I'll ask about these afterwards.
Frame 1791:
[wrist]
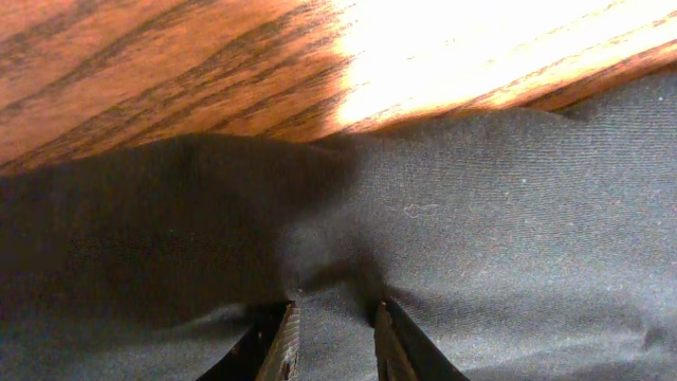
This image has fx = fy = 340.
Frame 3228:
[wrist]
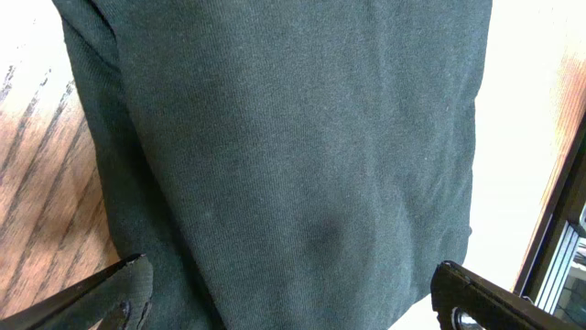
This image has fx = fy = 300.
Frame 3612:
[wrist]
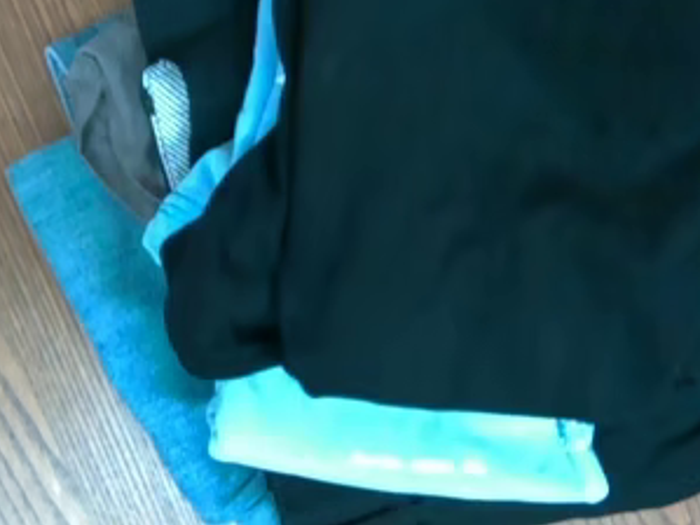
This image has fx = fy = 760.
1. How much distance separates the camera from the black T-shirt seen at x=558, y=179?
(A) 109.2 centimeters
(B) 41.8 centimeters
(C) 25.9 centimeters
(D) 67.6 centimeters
(C)
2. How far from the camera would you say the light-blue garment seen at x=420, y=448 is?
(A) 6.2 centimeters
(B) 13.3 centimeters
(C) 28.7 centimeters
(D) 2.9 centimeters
(C)
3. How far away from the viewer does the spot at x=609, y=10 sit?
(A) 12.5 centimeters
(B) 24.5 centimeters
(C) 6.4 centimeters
(B)
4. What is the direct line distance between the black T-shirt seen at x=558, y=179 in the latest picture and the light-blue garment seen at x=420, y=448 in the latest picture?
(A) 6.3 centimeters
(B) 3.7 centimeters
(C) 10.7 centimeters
(C)
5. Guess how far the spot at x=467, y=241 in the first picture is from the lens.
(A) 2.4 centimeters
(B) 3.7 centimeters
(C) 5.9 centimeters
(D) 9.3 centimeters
(D)
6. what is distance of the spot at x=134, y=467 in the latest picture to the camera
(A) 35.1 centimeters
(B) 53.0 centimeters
(A)
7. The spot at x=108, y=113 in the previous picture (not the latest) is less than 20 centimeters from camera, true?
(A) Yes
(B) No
(A)
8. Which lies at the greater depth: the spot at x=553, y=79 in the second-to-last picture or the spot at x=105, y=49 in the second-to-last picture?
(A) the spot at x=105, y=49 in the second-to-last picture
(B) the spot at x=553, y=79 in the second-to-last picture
(B)
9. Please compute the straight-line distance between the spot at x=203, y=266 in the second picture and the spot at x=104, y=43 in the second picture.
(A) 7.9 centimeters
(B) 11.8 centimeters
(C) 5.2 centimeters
(A)
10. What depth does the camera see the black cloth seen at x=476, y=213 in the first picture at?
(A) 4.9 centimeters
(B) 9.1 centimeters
(B)
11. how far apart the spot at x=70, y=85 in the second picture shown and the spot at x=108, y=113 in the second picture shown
1.6 centimeters
